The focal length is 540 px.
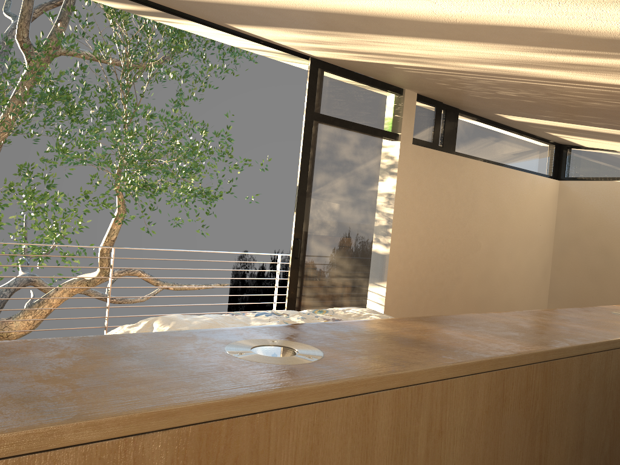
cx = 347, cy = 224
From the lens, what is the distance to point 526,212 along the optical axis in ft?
21.3

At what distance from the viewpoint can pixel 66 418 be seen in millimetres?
466

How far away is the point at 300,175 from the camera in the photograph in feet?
14.3

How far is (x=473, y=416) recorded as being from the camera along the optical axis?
0.83 m

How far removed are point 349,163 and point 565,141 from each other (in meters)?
3.36

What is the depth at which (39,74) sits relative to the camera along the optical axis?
6.84 metres

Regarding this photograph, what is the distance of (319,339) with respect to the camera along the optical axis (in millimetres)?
864

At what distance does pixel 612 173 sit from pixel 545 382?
633 centimetres

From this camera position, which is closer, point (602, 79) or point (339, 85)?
point (602, 79)

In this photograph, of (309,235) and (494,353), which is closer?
(494,353)

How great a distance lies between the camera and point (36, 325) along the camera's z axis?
10.2 metres

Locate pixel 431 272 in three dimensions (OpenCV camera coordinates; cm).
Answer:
(85, 48, 544)

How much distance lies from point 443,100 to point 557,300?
3.23 metres

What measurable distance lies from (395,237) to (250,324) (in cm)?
247

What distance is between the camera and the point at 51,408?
0.48 meters

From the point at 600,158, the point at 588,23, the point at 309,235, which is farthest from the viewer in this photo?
the point at 600,158

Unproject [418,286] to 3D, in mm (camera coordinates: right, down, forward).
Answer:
(709, 620, 5331)

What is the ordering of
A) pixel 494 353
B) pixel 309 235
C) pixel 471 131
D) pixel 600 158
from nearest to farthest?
pixel 494 353, pixel 309 235, pixel 471 131, pixel 600 158

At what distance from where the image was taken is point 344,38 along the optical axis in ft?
11.3

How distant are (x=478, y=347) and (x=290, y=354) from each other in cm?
1613

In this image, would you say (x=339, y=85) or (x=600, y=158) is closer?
(x=339, y=85)

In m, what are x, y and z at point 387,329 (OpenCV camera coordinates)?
(0.08, 0.20, 1.01)

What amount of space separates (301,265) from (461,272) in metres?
2.09
